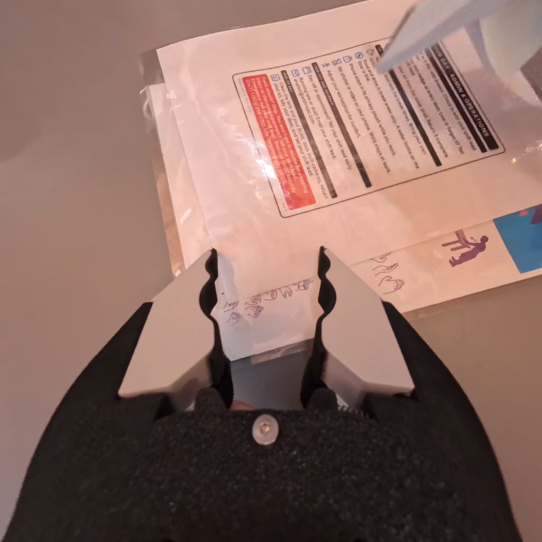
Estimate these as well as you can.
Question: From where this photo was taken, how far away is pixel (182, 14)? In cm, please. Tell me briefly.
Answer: In this image, the depth of pixel (182, 14) is roughly 19.6 cm.

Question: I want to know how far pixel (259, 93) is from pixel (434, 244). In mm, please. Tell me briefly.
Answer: The straight-line distance between pixel (259, 93) and pixel (434, 244) is 175 mm.

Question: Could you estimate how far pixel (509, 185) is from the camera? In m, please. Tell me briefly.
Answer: The distance between the lens and pixel (509, 185) is 0.167 m.

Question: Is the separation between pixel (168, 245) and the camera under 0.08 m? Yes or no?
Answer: no

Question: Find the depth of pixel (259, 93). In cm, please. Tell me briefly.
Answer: Pixel (259, 93) appears at a camera distance of 18.1 cm.

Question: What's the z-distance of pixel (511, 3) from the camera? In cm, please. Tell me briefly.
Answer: Seen from the camera, pixel (511, 3) lies at a depth of 10.5 cm.

